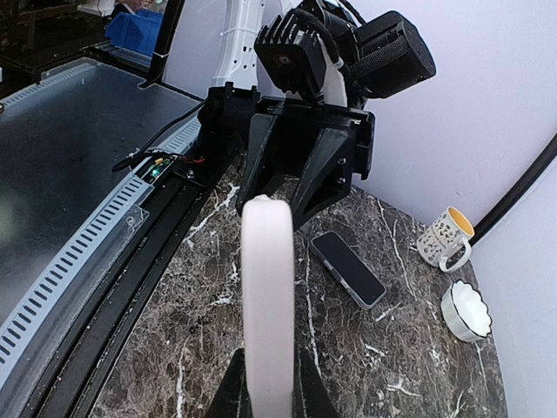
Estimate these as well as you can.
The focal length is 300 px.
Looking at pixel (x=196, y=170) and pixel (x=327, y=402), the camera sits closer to pixel (x=327, y=402).
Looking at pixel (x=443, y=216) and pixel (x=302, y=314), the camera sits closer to pixel (x=302, y=314).
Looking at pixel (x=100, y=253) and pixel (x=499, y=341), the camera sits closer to pixel (x=100, y=253).
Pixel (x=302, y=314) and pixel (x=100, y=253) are 10.8 in apart.
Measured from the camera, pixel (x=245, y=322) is 2.6 in away.
